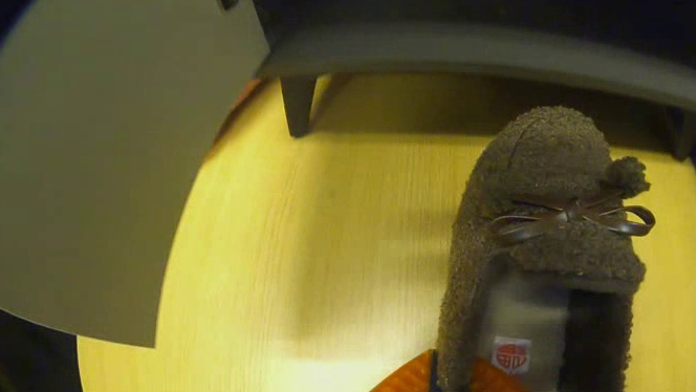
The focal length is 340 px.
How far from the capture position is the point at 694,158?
0.773ft

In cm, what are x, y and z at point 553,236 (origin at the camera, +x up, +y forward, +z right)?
(-1.6, 10.2, 7.3)

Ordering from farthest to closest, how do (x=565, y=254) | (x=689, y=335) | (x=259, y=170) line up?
(x=259, y=170) > (x=689, y=335) > (x=565, y=254)

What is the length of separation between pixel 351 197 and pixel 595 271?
0.799 feet

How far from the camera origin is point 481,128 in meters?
0.33

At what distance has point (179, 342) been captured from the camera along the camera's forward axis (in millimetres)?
283

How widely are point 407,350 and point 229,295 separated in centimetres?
17.4

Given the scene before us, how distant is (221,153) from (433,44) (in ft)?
0.90

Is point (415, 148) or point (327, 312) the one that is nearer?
point (327, 312)

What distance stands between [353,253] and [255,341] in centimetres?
12.9

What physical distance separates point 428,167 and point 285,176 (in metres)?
0.15

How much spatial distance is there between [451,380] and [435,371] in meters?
0.02

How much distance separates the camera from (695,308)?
16.8cm

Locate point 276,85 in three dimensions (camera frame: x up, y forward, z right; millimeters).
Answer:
(170, 436, -107)

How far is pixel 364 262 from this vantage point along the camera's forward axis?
28.3 cm

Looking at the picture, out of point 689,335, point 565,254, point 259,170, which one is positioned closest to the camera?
point 565,254

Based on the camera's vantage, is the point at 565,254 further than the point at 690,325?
No

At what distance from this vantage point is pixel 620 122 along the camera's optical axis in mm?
293

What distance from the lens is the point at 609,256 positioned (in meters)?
0.09

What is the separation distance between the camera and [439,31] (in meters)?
0.24

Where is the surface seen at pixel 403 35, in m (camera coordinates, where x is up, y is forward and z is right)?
(0.151, 0.246, 0.035)

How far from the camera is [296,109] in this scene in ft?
1.13

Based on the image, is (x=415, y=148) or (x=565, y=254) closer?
(x=565, y=254)
